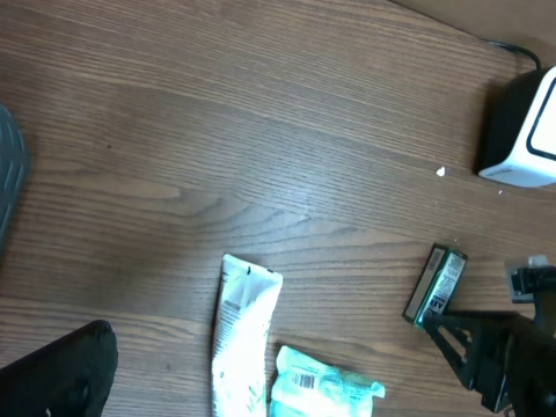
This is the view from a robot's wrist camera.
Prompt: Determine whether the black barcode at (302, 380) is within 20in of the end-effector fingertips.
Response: Yes

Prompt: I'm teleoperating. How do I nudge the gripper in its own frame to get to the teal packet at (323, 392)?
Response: Right 0.7in, down 9.5in, forward 6.8in

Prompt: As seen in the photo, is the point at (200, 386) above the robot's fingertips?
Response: No

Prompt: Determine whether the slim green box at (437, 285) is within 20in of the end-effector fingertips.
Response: Yes

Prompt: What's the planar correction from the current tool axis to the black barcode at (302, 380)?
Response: Left 0.1in, down 9.1in

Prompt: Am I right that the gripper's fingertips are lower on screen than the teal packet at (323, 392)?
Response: No

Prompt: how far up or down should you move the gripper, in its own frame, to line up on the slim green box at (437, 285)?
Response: Down 7.2in

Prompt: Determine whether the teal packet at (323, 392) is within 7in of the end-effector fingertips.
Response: No

